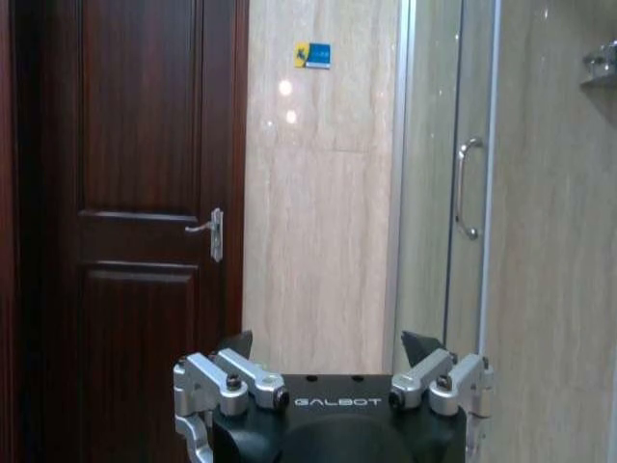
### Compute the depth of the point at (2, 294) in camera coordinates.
1006 mm

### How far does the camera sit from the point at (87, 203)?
1121 mm

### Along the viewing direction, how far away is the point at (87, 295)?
1135 mm

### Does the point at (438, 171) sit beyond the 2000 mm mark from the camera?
no

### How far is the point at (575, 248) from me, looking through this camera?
1179 mm

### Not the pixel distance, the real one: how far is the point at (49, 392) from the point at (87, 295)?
303 mm

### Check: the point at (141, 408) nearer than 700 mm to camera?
no

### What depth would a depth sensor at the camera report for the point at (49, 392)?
1140 mm

